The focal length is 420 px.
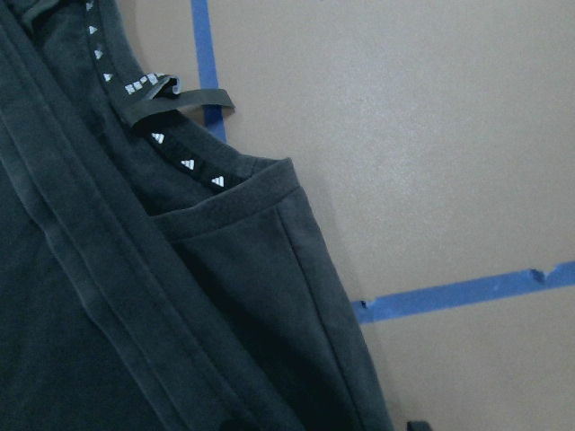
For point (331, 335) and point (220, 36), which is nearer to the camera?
point (331, 335)

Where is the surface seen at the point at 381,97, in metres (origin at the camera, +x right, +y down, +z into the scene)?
(0.049, -0.062, 0.220)

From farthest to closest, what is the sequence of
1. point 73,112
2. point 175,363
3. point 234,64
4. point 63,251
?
point 234,64, point 73,112, point 63,251, point 175,363

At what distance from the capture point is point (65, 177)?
7.60 inches

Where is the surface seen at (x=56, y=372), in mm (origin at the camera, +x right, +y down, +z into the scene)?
(-94, 64, 168)

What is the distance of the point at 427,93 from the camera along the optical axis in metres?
0.220

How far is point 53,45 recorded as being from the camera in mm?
236

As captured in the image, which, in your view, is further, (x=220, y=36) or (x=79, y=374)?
(x=220, y=36)

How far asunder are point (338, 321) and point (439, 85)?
0.455 ft

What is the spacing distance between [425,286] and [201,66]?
0.545ft

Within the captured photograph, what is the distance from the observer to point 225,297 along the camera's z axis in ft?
0.573

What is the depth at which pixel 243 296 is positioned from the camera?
0.173 meters

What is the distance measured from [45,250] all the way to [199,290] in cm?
7.4

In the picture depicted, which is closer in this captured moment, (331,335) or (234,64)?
(331,335)

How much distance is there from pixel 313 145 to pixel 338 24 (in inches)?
3.31

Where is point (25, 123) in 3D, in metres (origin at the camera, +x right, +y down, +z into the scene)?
(-0.131, -0.045, 0.207)

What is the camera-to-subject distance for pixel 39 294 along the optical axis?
0.179 m

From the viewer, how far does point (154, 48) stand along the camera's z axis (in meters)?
0.241

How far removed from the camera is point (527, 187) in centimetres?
19.6

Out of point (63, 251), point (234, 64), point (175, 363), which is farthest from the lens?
point (234, 64)

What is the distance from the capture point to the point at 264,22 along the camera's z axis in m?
0.245

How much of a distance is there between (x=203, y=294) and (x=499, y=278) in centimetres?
12.7

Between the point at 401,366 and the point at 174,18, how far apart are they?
0.228 meters
